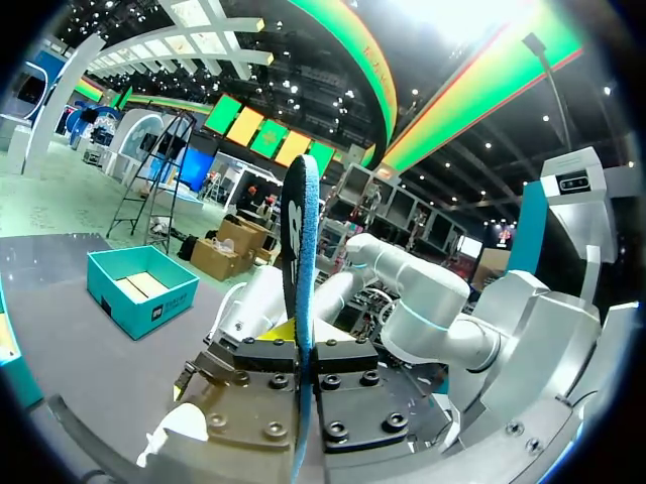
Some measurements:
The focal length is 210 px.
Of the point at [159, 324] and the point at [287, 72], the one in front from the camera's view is the point at [159, 324].
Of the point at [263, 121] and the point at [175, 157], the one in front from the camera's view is the point at [175, 157].
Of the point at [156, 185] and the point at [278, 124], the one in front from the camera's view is the point at [156, 185].
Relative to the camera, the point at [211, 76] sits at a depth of 4.98 metres.
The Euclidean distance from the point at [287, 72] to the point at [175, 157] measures 4.48 metres.
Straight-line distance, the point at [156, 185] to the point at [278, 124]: 5.41 metres.
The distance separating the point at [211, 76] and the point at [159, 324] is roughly 7.95 metres.
